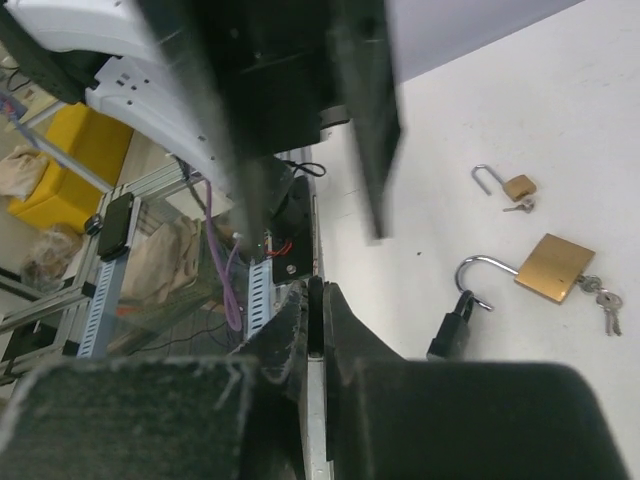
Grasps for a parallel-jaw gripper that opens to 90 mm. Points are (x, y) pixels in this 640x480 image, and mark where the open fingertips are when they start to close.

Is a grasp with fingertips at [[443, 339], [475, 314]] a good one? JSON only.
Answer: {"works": false, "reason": "finger_hits_object"}

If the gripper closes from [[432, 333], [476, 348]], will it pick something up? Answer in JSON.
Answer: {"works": true}

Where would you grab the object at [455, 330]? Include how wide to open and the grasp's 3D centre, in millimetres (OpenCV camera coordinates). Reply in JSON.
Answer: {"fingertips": [[439, 320], [480, 334]], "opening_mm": 43, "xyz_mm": [144, 88, 406]}

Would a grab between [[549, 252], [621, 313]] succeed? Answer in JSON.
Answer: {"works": false, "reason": "finger_hits_object"}

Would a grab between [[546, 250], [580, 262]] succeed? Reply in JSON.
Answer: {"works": false, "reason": "too_narrow"}

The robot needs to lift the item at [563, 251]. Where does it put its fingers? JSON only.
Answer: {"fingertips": [[521, 256], [609, 295]]}

